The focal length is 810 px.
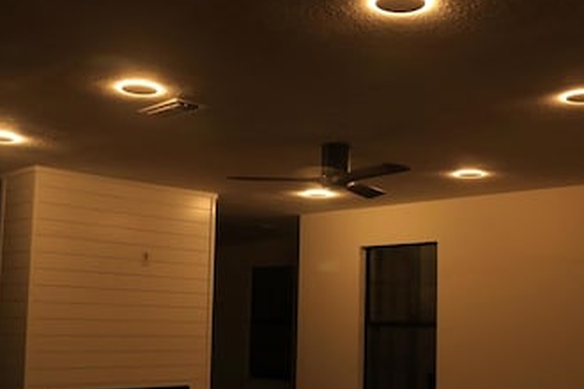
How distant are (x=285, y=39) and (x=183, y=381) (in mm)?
4507

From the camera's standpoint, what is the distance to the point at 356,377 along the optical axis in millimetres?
7929

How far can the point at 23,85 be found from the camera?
4084mm

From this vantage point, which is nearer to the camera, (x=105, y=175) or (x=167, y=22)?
(x=167, y=22)

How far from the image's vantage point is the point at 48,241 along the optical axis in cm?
630

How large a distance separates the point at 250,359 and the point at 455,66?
345 inches

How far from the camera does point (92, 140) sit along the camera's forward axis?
5.32 m

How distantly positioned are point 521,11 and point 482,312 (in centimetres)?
449

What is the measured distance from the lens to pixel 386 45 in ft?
10.9

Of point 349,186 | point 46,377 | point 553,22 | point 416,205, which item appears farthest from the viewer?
point 416,205

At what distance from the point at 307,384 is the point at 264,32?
5799mm

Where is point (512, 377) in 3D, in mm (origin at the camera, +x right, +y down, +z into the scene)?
(1864, 1549, 6734)

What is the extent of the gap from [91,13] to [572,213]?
4.67 m

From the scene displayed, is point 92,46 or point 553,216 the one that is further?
point 553,216

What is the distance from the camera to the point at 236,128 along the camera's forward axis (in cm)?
481

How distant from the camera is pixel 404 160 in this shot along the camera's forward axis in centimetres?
563

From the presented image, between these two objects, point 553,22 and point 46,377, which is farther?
point 46,377

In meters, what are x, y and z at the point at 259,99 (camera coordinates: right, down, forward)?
(-0.17, -0.48, 4.19)

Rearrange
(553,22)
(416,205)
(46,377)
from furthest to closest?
(416,205) > (46,377) > (553,22)

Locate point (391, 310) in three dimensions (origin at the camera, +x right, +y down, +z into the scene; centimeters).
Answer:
(101, 117, 807)

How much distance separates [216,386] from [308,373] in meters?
4.21

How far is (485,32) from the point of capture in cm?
315

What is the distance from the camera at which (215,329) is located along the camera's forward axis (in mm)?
12275
